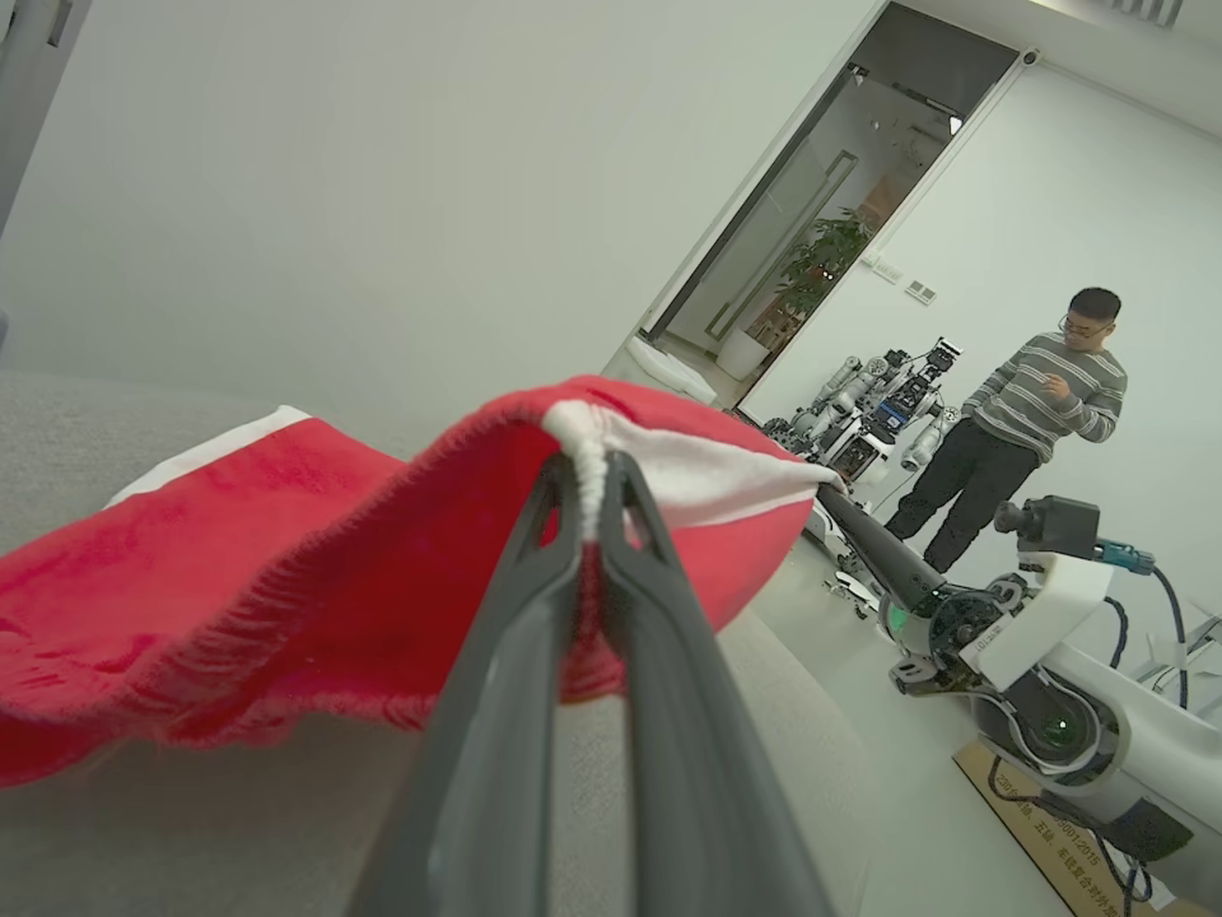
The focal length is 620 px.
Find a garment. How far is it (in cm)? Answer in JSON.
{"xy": [1013, 409], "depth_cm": 235.1}
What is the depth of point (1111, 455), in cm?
254.7
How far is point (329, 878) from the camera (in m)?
0.205
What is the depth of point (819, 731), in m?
0.539
